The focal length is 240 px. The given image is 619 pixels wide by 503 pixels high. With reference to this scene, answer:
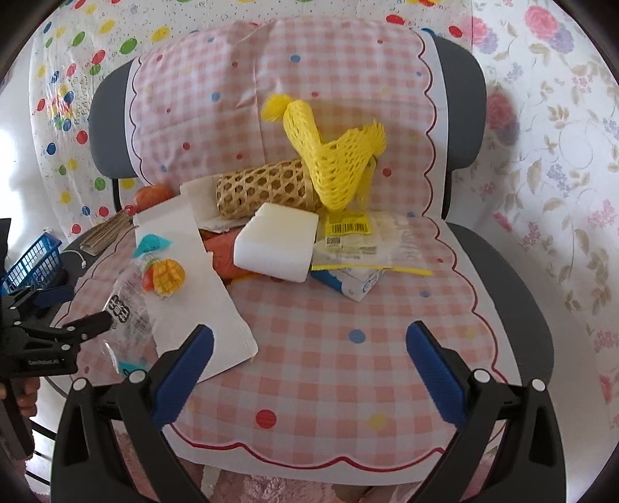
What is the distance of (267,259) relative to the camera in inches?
8.14

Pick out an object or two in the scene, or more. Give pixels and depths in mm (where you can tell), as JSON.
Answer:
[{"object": "white rectangular foam block", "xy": [277, 244], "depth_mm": 210}, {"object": "grey padded chair", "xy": [499, 279], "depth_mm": 246}, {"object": "yellow foam mesh fruit sleeve", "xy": [329, 166]}, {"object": "yellow barcode label", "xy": [348, 228], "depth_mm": 251}, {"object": "orange crumpled cloth", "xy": [223, 255], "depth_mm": 246}, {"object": "small blue-and-white carton", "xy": [356, 284], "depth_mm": 226}]

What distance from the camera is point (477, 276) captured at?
25.5cm

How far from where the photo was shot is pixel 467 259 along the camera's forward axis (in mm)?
283

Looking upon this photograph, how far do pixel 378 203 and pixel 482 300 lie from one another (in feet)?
0.761

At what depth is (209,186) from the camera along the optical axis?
32.7 cm

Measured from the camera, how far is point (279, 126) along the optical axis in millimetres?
320

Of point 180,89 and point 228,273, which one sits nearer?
point 228,273

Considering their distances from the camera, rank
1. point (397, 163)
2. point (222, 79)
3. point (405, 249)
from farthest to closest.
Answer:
point (397, 163), point (222, 79), point (405, 249)

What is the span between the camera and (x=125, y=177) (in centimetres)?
38.1

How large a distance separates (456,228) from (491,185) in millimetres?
303

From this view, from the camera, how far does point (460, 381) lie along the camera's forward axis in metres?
0.062

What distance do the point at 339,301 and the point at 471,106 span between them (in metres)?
0.390

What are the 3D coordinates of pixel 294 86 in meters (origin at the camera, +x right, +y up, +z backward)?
(-0.021, 0.259, -0.284)

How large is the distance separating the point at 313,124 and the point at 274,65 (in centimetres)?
17.2

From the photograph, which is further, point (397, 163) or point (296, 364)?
point (397, 163)

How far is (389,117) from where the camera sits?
0.306 m

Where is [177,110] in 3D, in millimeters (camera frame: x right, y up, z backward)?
(-219, 250, -293)
